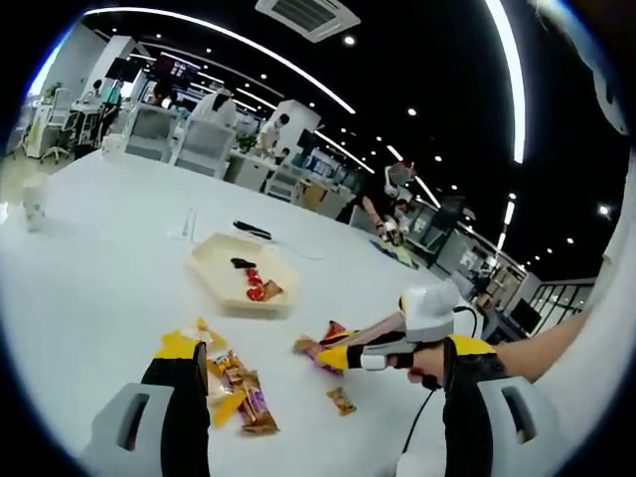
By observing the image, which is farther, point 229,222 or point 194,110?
point 194,110

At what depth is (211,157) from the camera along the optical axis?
1.475 metres

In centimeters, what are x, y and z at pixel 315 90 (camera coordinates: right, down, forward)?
(-16.9, -386.2, 432.5)

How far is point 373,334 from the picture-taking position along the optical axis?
0.845 ft

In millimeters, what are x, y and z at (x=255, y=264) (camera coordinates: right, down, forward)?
(-136, 44, 417)

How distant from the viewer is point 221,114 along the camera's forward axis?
65.37 inches

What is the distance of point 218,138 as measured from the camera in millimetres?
1402

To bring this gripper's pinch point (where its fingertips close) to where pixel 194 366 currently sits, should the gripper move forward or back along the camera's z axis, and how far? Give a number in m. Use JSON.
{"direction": "back", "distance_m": 0.055}

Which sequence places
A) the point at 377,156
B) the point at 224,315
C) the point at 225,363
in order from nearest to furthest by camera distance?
the point at 225,363
the point at 224,315
the point at 377,156

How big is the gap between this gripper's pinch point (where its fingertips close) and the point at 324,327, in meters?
0.268

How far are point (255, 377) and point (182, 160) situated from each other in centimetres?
180.6

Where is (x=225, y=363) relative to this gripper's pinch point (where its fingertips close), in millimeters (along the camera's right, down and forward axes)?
(-109, 87, 70)

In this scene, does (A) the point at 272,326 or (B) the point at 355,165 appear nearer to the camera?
(A) the point at 272,326

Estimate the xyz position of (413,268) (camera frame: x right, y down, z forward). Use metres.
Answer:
(0.647, 0.178, 1.383)

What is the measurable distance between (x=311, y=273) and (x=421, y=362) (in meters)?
0.376

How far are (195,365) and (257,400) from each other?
0.142 m

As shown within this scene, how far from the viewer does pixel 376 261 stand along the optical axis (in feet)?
3.309

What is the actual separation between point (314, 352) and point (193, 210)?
0.475 metres

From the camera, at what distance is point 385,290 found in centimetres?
70.5

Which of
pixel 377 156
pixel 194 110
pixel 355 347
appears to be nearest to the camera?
pixel 355 347

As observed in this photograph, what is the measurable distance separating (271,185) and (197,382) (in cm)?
301.4

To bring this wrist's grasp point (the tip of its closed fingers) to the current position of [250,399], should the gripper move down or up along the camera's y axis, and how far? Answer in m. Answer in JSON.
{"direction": "down", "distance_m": 0.108}

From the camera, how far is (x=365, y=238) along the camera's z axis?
1.411 metres

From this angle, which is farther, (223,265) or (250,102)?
(250,102)

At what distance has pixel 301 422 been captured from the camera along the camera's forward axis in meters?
0.176

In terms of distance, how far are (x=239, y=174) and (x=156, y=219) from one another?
242.5 cm

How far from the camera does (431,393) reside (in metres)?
0.298
